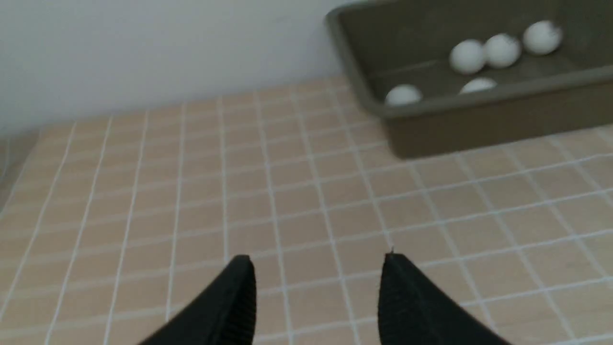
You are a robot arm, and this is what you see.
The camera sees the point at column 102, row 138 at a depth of 52.7 cm.
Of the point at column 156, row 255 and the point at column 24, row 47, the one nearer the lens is the point at column 156, row 255.
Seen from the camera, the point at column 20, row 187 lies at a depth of 47.8 cm.
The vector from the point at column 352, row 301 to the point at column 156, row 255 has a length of 18.1 cm.
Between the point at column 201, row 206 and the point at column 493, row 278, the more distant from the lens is the point at column 201, row 206.
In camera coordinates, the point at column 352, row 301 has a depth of 33.4 cm.
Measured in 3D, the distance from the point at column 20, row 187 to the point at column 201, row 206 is 21.9 cm.
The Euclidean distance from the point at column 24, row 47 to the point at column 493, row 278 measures 55.3 cm.
